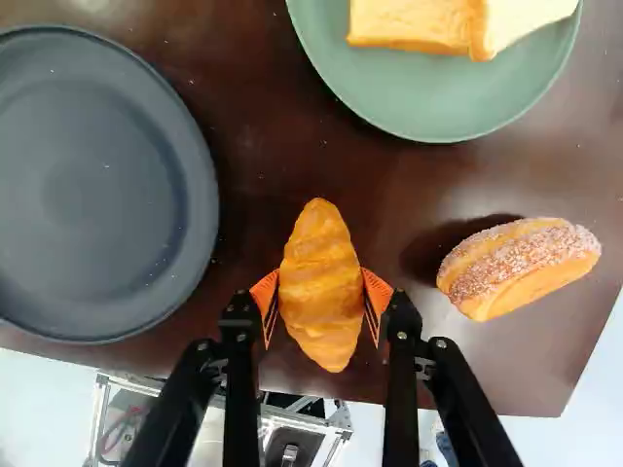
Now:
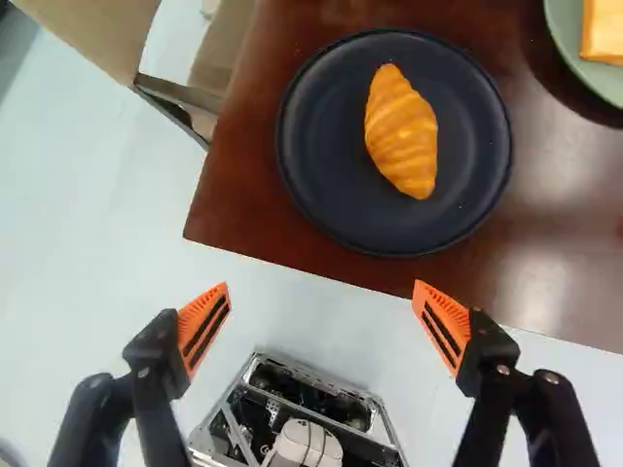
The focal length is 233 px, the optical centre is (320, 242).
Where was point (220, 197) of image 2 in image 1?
out of view
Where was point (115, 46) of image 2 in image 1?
out of view
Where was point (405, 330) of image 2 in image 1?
hidden
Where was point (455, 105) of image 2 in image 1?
[147, 138]
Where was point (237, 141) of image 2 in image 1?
out of view
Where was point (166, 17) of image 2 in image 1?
out of view
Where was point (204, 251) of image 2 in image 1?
hidden
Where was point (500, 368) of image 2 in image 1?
on the gripper
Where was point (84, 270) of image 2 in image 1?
out of view
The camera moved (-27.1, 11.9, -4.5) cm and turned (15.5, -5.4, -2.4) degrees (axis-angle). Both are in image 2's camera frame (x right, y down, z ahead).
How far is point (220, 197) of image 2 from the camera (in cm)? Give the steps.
Match in image 1: out of view, so can't triangulate
Depth ~ 26.2 cm
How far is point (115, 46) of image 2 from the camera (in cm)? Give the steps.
Match in image 1: out of view, so can't triangulate
Depth ~ 37.6 cm
